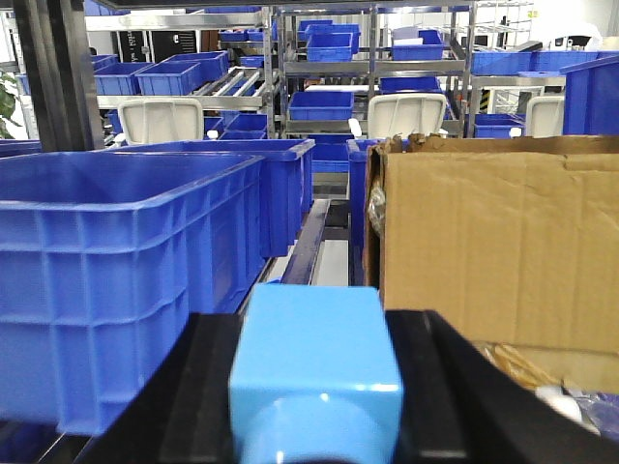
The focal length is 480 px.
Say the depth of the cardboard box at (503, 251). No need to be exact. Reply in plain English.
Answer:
Measured from the camera, the cardboard box at (503, 251) is 390 millimetres away.
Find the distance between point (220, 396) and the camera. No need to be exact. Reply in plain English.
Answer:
Measured from the camera, point (220, 396) is 81 millimetres away.
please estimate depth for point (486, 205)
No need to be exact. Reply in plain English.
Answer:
The camera sees point (486, 205) at a depth of 386 millimetres.
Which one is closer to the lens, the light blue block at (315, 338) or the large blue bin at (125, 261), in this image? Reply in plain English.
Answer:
For the light blue block at (315, 338) versus the large blue bin at (125, 261), closer to the camera is the light blue block.
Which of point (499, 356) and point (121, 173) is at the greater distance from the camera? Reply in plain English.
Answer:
Between point (121, 173) and point (499, 356), the one that lies farther from the camera is point (121, 173).
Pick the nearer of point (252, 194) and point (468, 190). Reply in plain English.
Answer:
Out of point (252, 194) and point (468, 190), closest to the camera is point (468, 190).
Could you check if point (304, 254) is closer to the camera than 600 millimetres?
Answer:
No
